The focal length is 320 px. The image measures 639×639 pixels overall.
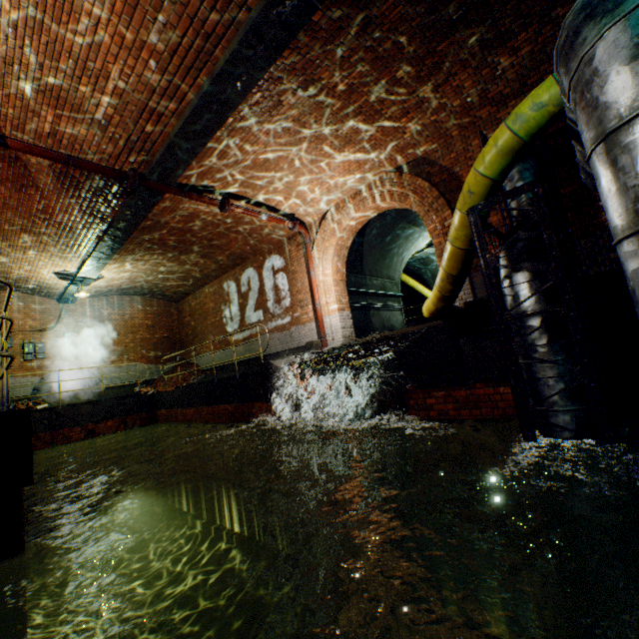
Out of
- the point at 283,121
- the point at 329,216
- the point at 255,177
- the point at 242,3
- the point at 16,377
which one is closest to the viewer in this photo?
the point at 242,3

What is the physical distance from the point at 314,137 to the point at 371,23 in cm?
245

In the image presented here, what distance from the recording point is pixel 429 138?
23.6 ft

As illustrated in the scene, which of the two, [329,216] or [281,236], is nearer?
[329,216]

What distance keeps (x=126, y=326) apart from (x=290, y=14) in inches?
573

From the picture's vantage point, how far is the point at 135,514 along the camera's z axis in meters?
11.7

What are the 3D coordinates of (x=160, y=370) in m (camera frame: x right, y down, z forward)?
(-7.76, 2.51, 15.57)

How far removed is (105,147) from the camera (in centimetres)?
598

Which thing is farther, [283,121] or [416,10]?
[283,121]

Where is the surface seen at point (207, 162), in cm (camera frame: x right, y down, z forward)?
(-237, -332, 674)

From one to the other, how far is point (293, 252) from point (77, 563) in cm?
1176

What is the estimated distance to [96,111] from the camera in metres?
5.29

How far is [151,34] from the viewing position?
425 cm

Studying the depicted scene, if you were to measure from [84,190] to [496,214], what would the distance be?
8.89 meters

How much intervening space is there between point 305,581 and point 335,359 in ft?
16.5

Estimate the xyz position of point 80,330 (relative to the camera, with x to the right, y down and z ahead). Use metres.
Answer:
(-10.19, 0.49, 13.62)

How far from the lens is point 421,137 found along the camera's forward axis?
7.16 metres

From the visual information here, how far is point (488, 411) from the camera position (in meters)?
4.64

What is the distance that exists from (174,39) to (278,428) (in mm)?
7436

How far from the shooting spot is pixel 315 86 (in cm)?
553

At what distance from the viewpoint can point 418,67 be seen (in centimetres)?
561

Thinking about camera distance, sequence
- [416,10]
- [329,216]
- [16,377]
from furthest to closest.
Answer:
[16,377] > [329,216] > [416,10]

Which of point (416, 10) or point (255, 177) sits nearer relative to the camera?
point (416, 10)
